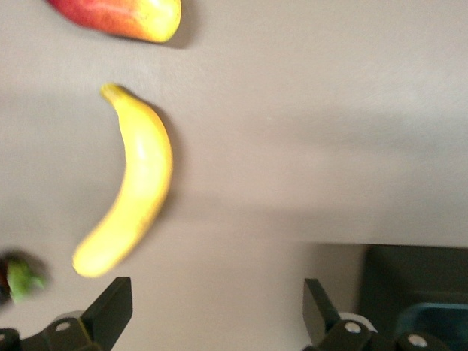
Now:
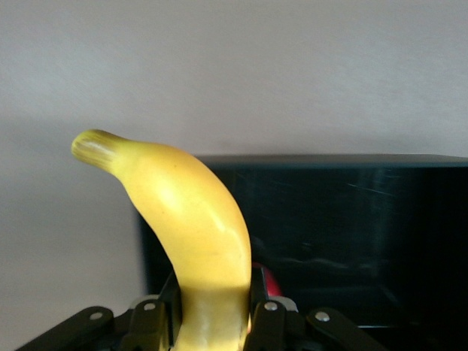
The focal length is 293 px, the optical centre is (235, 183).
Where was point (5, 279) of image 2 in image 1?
[166, 348]
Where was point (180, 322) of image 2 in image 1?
on the gripper
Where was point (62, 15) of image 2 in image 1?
[272, 99]
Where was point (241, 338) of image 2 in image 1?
out of view
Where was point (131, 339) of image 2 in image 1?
on the gripper
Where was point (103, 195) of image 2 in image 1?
[281, 278]
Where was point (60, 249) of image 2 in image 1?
[226, 325]
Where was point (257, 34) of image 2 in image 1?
out of view
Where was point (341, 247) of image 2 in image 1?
out of view
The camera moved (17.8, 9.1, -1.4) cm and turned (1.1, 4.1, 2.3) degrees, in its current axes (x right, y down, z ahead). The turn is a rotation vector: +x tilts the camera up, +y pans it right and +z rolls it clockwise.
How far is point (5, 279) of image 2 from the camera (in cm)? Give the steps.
In image 1: (166, 348)
Lens distortion: small
Corrected for the turn = (166, 348) rotated by (-1.1, -4.1, -2.3) degrees = (150, 362)
Disparity in x = 150 - 5 = 145 px
Pixels from centre = 150 - 235 = -85 px
Depth = (focal length * move right - pixels from centre * move ahead) / disparity = (293 * 17.8 - (-85) * (-1.4)) / 145 = (5215.4 - 119) / 145 = 5096.4 / 145 = 35.1 cm
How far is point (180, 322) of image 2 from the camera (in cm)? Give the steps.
In image 1: it moves with the camera, so can't triangulate
Depth by eye: about 14.3 cm
